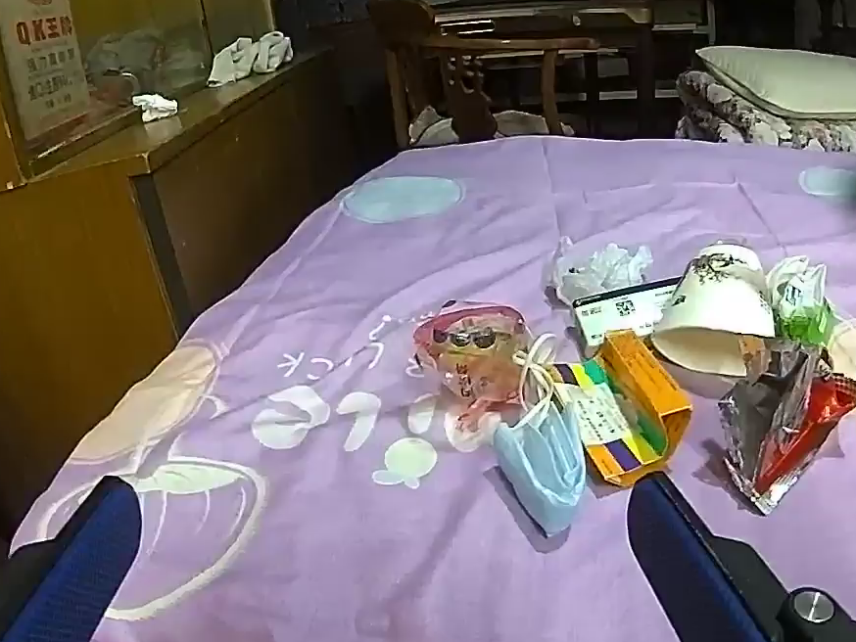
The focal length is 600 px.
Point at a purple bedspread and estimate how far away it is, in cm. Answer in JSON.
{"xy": [344, 578], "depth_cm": 28.8}
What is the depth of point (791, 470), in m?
0.279
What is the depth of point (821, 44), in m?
1.712
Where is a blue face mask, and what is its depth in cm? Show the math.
Location: (540, 455)
Opposite edges: (512, 486), (583, 452)
Size in pixels = sqrt((583 - 512)**2 + (486 - 452)**2) = 79 px
Physical size ~ 4.2 cm
Depth = focal length * physical size / size in pixels = 600 * 4.2 / 79 = 31.9 cm
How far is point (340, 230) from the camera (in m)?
0.691
